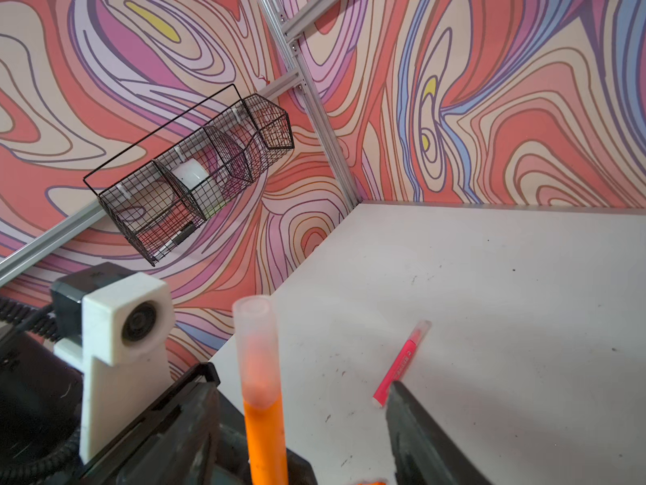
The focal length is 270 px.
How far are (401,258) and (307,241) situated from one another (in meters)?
0.315

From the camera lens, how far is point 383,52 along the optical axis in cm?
56.4

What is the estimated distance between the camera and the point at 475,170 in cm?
58.6

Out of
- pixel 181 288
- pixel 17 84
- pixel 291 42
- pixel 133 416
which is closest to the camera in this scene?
pixel 133 416

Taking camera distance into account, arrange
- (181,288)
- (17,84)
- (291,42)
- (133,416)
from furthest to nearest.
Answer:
(291,42) → (181,288) → (17,84) → (133,416)

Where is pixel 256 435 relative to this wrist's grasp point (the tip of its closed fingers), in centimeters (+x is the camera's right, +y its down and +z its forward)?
(-1.7, 1.6, 0.4)

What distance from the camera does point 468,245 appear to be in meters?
0.523

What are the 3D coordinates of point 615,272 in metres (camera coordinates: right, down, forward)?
(0.373, 0.036, 0.381)

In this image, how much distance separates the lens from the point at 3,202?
0.406m

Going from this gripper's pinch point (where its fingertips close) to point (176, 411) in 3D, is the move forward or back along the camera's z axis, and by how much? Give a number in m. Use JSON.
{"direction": "forward", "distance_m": 0.059}

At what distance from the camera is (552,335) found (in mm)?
354

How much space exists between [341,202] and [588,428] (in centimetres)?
68.1

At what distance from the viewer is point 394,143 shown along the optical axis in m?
0.678

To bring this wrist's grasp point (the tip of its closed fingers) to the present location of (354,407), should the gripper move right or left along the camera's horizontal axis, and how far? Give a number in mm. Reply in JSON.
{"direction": "right", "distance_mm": 50}

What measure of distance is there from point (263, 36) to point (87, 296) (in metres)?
0.725

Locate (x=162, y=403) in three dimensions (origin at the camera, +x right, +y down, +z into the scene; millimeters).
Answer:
(-98, 91, 156)

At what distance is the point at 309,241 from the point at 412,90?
43.6cm

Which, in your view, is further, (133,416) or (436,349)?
(436,349)

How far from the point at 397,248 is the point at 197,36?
0.601 m

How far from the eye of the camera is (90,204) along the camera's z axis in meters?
0.460

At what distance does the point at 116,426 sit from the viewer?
13.6 centimetres

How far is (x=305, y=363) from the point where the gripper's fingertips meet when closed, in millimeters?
410

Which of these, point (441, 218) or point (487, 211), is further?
point (441, 218)

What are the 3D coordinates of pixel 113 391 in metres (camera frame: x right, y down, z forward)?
(-0.106, 0.070, 0.128)

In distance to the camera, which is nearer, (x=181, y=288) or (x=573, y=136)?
(x=573, y=136)

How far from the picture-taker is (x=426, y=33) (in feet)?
1.630

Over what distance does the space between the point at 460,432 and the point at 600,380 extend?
0.483ft
